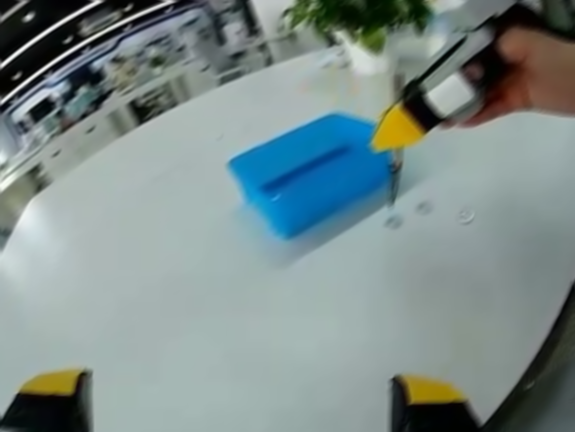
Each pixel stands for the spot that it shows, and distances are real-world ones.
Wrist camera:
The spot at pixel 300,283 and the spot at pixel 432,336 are 12.1 centimetres apart.
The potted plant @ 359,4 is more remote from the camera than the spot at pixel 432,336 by 32.1 centimetres.
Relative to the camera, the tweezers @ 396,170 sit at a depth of 25.1 centimetres.
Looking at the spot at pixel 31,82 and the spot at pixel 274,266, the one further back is the spot at pixel 31,82.
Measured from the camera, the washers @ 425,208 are 28.2 centimetres away.
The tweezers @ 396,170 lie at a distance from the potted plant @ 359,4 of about 48.9 centimetres.
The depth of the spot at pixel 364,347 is 19.2 centimetres.
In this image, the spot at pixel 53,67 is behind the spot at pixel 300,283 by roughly 305.9 centimetres.
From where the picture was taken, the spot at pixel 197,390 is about 18.9 centimetres away.
